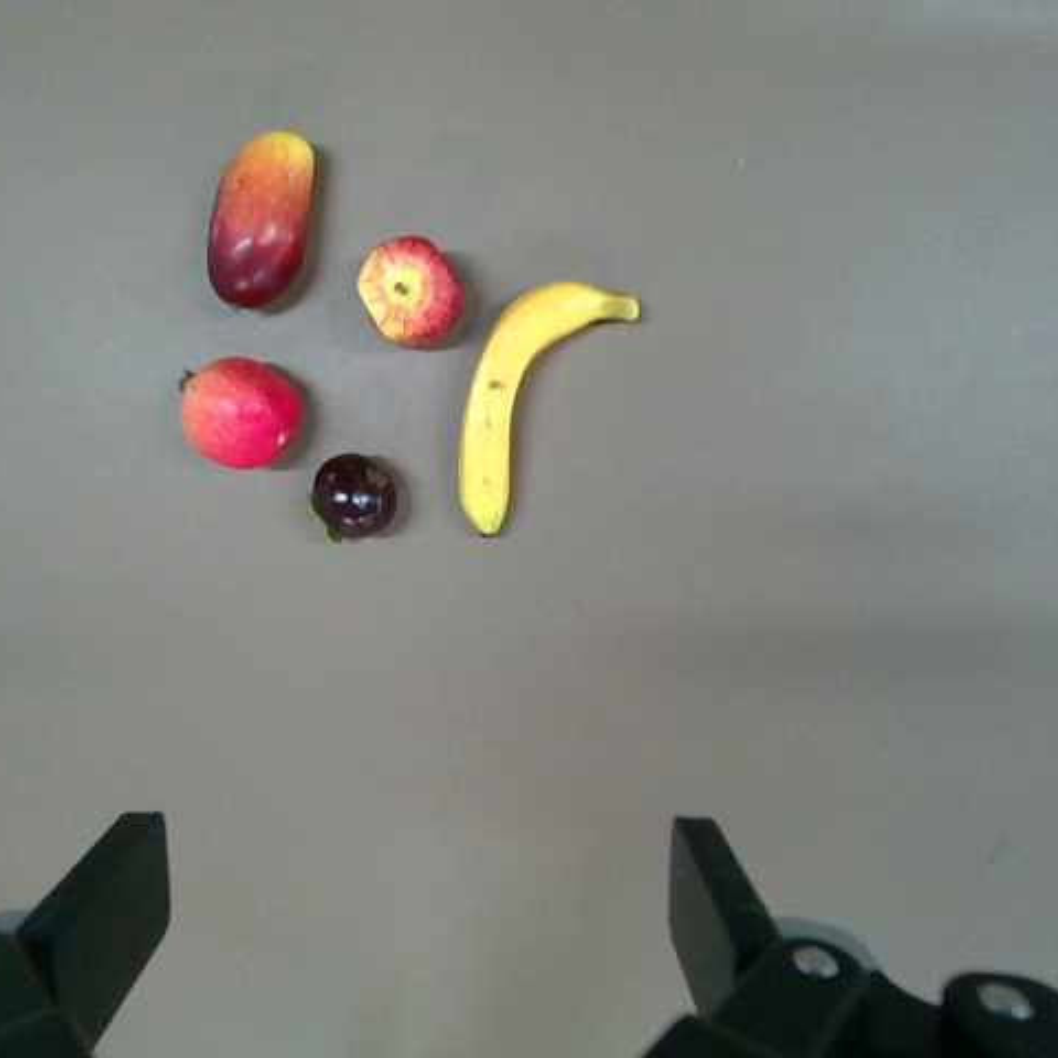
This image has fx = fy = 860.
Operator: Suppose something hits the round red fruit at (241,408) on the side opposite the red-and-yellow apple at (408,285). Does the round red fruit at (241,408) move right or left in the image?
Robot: right
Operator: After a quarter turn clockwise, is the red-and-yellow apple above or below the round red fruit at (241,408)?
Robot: below
